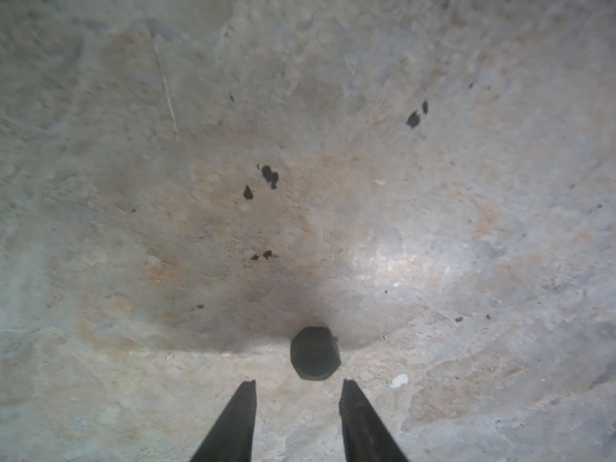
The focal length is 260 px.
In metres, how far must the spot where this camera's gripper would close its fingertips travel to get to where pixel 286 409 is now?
0.04

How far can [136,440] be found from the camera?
123mm

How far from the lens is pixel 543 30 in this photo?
2.88 inches

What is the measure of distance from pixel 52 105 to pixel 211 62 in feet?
0.15

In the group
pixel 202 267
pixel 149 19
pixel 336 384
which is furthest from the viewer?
pixel 336 384

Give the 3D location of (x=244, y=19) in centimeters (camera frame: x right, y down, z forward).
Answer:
(-1.7, -5.1, 6.9)

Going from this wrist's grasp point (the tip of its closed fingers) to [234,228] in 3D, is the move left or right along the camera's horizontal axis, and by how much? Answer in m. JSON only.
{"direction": "left", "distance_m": 0.023}

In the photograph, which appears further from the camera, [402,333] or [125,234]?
[402,333]

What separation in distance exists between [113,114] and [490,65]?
0.11 m

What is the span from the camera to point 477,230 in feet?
0.30

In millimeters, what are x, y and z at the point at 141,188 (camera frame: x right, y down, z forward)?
(-53, -13, 82)

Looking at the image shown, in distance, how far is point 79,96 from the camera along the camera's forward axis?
7.2 centimetres

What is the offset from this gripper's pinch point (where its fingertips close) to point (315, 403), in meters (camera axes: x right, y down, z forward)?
(0.006, 0.022, 0.026)

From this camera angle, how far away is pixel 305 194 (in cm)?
8.5

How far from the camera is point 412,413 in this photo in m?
0.12

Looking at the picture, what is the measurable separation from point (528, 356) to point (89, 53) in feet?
0.62

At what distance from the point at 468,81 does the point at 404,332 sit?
85mm

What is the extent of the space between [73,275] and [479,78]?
0.476 ft

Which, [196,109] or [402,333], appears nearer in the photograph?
[196,109]

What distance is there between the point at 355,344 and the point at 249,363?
46 mm

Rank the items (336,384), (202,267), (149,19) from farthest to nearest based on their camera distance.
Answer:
(336,384), (202,267), (149,19)

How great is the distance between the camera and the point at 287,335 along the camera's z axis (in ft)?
0.34

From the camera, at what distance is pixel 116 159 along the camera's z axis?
7.8cm

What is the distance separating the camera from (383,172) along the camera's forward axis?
0.08 metres

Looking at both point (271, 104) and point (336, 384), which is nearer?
point (271, 104)

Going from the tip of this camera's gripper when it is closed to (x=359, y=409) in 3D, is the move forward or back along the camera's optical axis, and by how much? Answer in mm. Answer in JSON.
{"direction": "back", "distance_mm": 19}

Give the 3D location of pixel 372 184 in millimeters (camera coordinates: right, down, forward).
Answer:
(21, -14, 85)
